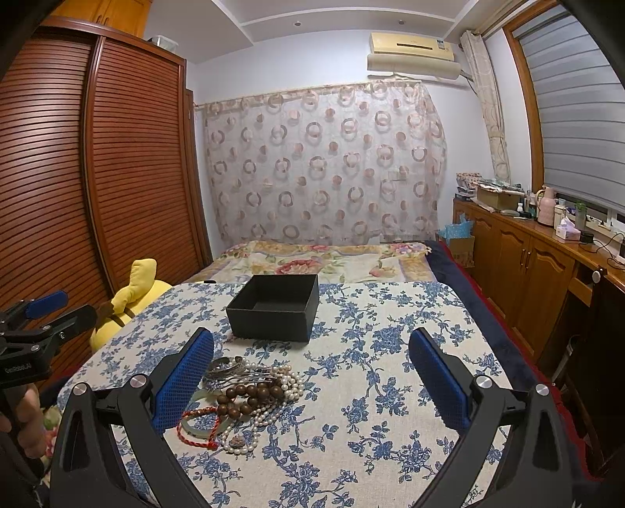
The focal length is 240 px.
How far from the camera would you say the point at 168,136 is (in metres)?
1.056

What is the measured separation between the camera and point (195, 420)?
220 mm

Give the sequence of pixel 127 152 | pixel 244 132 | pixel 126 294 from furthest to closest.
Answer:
pixel 244 132, pixel 127 152, pixel 126 294

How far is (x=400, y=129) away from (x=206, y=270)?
6.413ft

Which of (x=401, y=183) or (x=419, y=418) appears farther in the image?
(x=401, y=183)

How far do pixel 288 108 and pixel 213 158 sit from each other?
902 millimetres

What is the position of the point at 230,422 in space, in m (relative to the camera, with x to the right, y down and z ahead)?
(-0.093, 0.183, 0.222)

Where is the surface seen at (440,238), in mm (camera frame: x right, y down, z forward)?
(1083, -214, 1809)

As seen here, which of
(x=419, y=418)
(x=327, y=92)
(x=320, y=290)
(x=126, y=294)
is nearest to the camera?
(x=419, y=418)

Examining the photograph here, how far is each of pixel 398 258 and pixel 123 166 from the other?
1.507 m

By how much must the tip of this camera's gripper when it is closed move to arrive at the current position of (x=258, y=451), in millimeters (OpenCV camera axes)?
(-56, 157, 59)

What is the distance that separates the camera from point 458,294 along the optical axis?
0.912 m

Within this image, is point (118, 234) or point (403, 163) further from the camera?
point (403, 163)

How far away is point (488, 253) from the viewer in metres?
1.428

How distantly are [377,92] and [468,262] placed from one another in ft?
5.551

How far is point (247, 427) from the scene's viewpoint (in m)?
0.217

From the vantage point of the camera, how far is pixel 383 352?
317 millimetres

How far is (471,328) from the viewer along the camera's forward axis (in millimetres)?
323

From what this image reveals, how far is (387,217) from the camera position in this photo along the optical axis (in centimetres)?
215.1

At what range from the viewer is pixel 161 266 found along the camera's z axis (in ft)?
3.559

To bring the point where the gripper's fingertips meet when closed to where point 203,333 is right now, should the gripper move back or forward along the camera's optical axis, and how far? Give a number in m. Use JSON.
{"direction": "back", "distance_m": 0.030}

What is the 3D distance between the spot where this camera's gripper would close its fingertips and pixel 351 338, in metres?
0.245

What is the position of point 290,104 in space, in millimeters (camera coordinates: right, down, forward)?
(-190, -1475, 1877)

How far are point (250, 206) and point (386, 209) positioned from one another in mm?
1314

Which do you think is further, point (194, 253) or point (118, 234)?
point (194, 253)

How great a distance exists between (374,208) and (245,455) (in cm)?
218.7

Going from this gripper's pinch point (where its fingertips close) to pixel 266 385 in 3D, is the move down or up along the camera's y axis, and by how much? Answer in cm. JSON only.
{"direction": "down", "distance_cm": 10.9}
